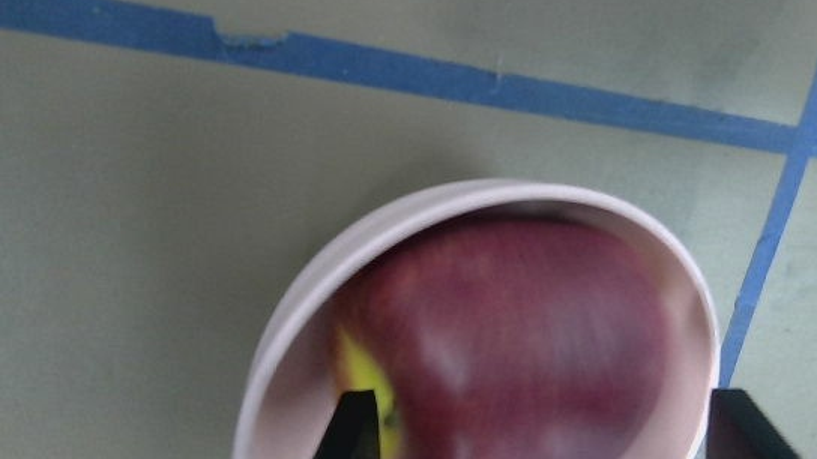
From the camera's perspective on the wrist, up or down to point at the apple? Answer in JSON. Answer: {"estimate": "up"}
